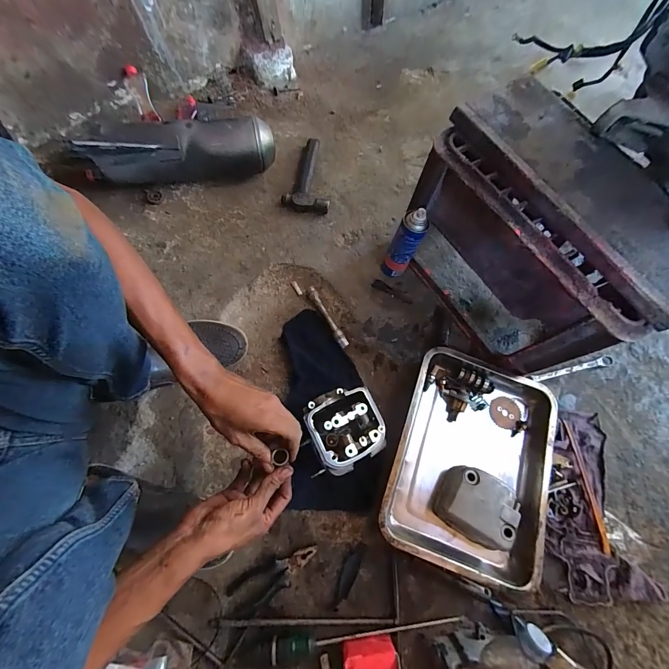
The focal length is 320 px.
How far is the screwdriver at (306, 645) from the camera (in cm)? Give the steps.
Opposite edges: (258, 644), (462, 621)
Physical size parallel to the image plane: about 32.6 cm
Size in the image = sqrt((462 - 258)^2 + (644 - 621)^2) = 205 px
Depth = focal length * physical size / size in the image = 320 * 32.6 / 205 = 50.9 cm
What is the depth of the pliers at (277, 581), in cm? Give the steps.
Opposite edges: (231, 614), (317, 546)
Physical size parallel to the image plane: about 18.2 cm
Size in the image = sqrt((317 - 231)^2 + (614 - 546)^2) = 110 px
Depth = focal length * physical size / size in the image = 320 * 18.2 / 110 = 52.9 cm
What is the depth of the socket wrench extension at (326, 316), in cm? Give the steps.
Opposite edges: (308, 288), (347, 347)
Physical size parallel to the image plane: about 14.9 cm
Size in the image = sqrt((347 - 308)^2 + (347 - 288)^2) = 71 px
Depth = focal length * physical size / size in the image = 320 * 14.9 / 71 = 67.2 cm
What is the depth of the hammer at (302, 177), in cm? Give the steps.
Opposite edges: (315, 138), (303, 213)
Physical size parallel to the image plane: about 17.9 cm
Size in the image = sqrt((315 - 303)^2 + (213 - 138)^2) = 76 px
Depth = focal length * physical size / size in the image = 320 * 17.9 / 76 = 75.4 cm
